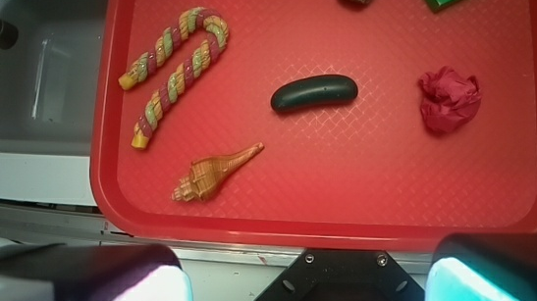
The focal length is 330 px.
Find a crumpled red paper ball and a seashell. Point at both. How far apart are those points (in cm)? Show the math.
Crumpled red paper ball: pixel (449, 100), depth ≈ 25.4 cm
Seashell: pixel (214, 173), depth ≈ 26.7 cm
Difference across the image ≈ 19.8 cm
Depth difference = 26.7 - 25.4 = 1.3 cm
Straight-line distance = √(difference across the image² + depth difference²) = √(19.8² + 1.3²) = 19.8 cm
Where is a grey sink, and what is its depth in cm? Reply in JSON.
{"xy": [43, 75], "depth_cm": 30.6}
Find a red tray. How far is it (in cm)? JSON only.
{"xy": [295, 35], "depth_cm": 29.6}
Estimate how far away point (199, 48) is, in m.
0.29
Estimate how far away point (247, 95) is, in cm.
29.2
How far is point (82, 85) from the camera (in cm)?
30.4
